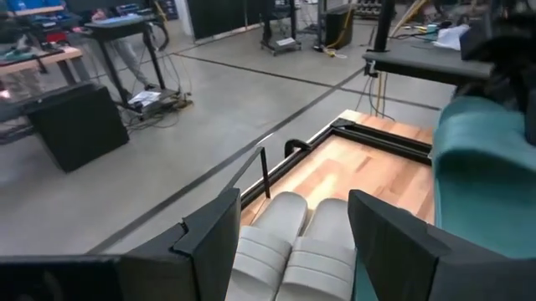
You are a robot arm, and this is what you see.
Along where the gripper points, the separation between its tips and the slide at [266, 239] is 26.7 centimetres.
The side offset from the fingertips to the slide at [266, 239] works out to 1.7 centimetres to the left.
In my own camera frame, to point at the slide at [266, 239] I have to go down.
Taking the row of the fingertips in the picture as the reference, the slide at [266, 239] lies below it.
